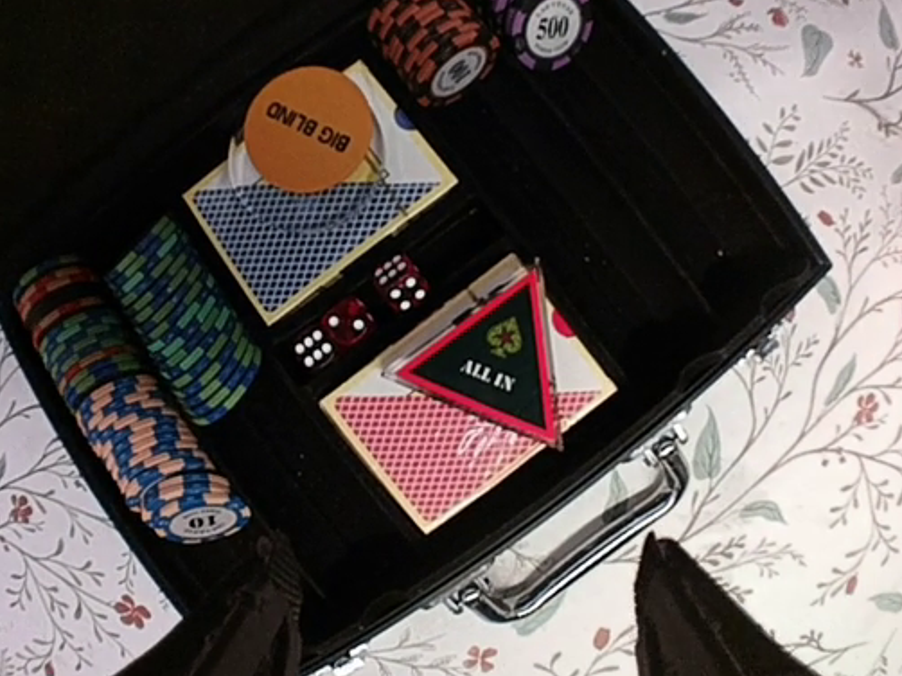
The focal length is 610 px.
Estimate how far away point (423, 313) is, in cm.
22.7
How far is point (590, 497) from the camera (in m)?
0.240
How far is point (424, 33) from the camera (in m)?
0.214
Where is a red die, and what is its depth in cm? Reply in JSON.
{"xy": [349, 322], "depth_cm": 22.6}
